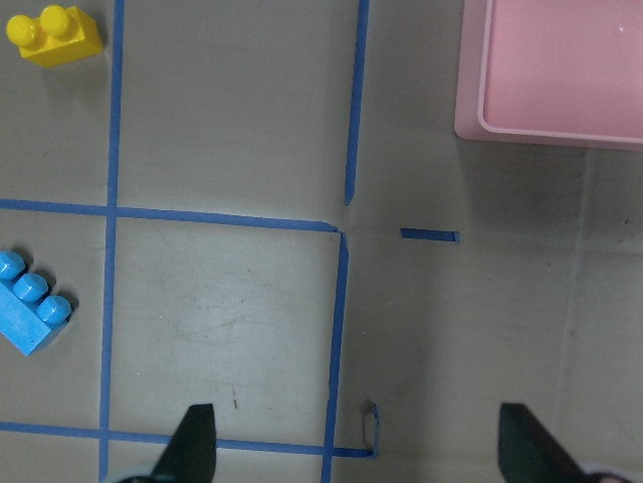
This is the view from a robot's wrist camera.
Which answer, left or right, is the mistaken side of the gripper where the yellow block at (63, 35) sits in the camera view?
right
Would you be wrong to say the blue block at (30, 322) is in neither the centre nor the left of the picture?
yes
